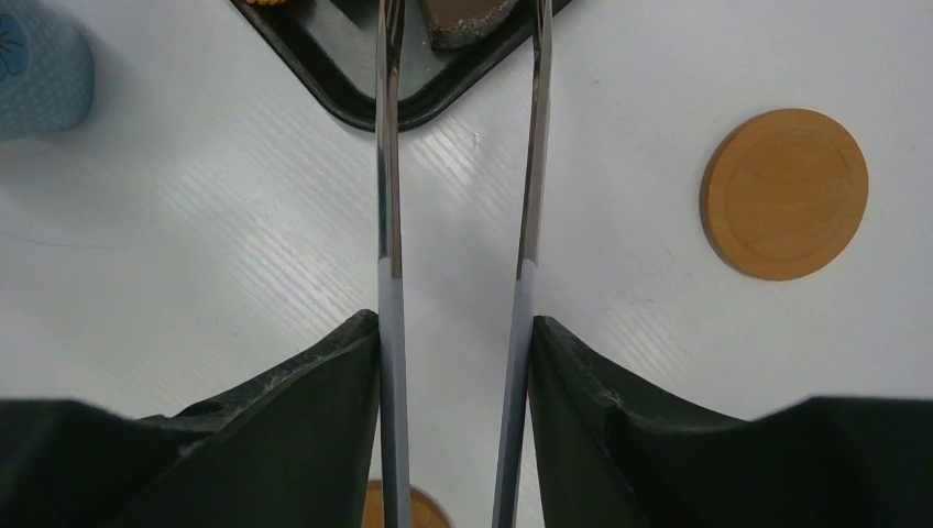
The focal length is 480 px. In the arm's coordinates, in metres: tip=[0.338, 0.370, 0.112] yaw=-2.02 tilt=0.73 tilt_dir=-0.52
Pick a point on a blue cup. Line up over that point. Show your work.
Blue cup: at (46, 61)
Going straight down, the gripper lands at: (444, 270)
Error right in the image ≈ -0.153 m
Error up in the image ≈ 0.088 m
Image right, in the arm's axes = (cos(yaw), sin(yaw)) = (cos(-2.02), sin(-2.02)) = (-0.434, -0.901)
Image up, in the arm's axes = (-sin(yaw), cos(yaw)) = (0.901, -0.434)
Move = error right * image right + error up * image up = -0.153 * (-0.434, -0.901) + 0.088 * (0.901, -0.434) = (0.146, 0.100) m
New position = tip + move = (0.338, 0.370) + (0.146, 0.100) = (0.484, 0.470) m
Distance to move = sqrt(0.146^2 + 0.100^2) = 0.177 m
Lined up to begin with (within 0.02 m)? 0.177 >= 0.02, so no
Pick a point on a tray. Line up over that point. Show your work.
Tray: at (319, 32)
Going straight down, the gripper lands at: (444, 270)
Error right in the image ≈ -0.059 m
Error up in the image ≈ 0.114 m
Image right, in the arm's axes = (cos(yaw), sin(yaw)) = (cos(-2.02), sin(-2.02)) = (-0.434, -0.901)
Image up, in the arm's axes = (-sin(yaw), cos(yaw)) = (0.901, -0.434)
Move = error right * image right + error up * image up = -0.059 * (-0.434, -0.901) + 0.114 * (0.901, -0.434) = (0.128, 0.004) m
New position = tip + move = (0.338, 0.370) + (0.128, 0.004) = (0.466, 0.374) m
Distance to move = sqrt(0.128^2 + 0.004^2) = 0.128 m
Lined up to begin with (within 0.02 m)? 0.128 >= 0.02, so no
